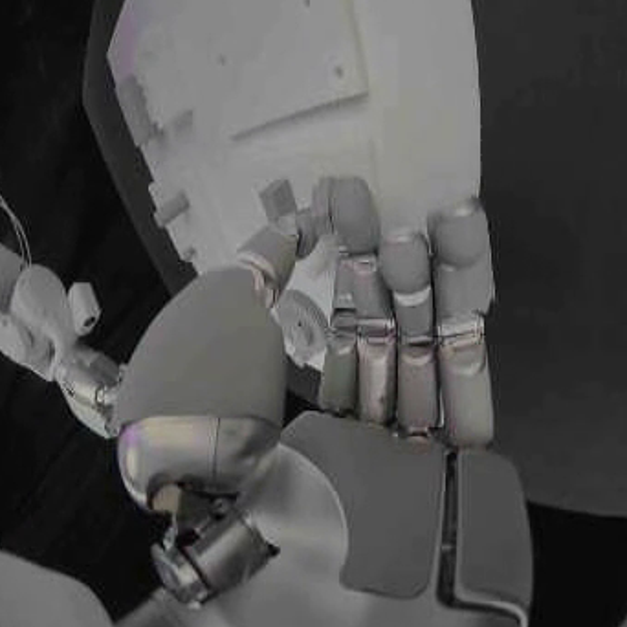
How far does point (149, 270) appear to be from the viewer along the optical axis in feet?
3.626

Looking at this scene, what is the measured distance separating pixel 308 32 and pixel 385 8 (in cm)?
3.7

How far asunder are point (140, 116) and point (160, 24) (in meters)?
0.078

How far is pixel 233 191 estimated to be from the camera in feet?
0.627

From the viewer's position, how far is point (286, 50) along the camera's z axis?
9.4 centimetres

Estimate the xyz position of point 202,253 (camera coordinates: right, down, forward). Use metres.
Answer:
(-0.136, -0.056, 0.283)

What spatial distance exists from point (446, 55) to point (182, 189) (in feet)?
0.806

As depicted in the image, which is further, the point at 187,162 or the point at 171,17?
the point at 187,162

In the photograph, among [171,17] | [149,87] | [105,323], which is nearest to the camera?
[171,17]

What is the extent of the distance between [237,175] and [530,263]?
0.201 meters

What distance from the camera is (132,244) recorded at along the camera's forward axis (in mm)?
970

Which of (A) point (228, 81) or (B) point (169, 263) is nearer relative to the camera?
(A) point (228, 81)

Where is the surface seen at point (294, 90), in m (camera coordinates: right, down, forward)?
(-0.010, -0.091, 0.106)

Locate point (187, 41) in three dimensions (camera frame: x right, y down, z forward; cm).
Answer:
(-9.3, -15.4, 12.0)

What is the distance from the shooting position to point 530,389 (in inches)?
5.56

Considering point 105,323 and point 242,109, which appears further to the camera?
point 105,323

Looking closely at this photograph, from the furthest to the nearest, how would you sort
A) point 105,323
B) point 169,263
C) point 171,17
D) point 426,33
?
1. point 105,323
2. point 169,263
3. point 171,17
4. point 426,33

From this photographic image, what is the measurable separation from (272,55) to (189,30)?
0.276 feet

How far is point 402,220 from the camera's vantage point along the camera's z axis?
0.125 meters

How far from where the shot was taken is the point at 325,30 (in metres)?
0.080

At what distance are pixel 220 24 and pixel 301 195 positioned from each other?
103mm

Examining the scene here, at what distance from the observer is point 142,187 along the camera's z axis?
0.353m

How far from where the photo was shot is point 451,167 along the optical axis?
9.4 cm
